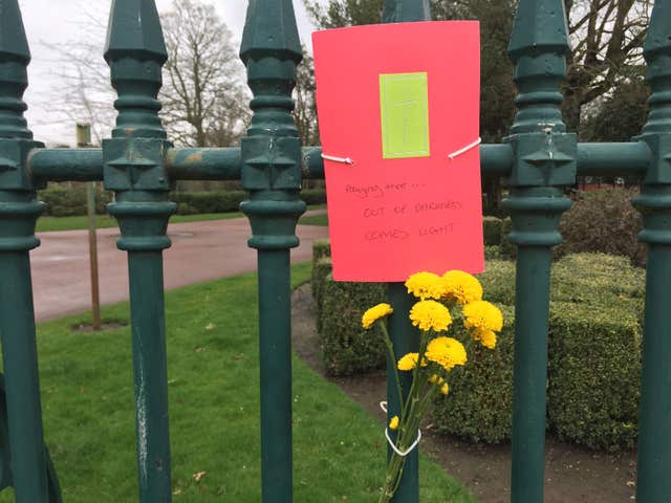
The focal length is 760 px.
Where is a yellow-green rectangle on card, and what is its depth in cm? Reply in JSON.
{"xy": [404, 115], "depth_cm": 86.8}
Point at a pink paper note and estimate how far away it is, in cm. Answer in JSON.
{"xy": [401, 147], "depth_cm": 87.1}
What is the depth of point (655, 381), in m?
0.893
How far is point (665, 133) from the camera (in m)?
0.871
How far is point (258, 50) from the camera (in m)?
0.862
